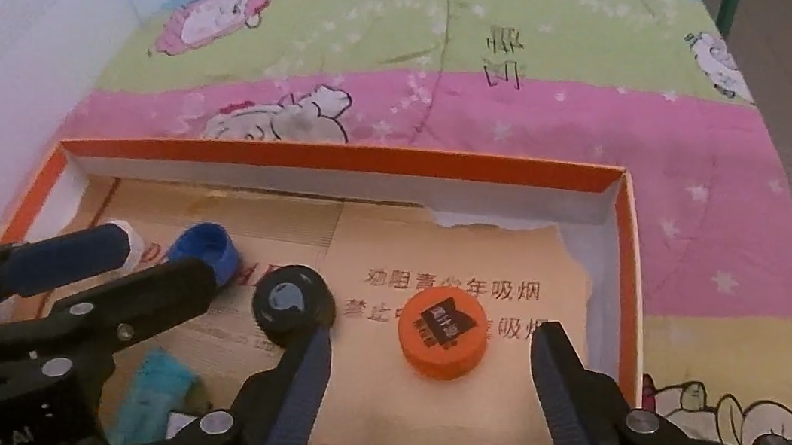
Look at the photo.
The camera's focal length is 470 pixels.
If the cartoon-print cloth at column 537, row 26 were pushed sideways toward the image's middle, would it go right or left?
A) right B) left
B
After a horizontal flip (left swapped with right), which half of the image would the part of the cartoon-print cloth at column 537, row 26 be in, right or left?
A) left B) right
A
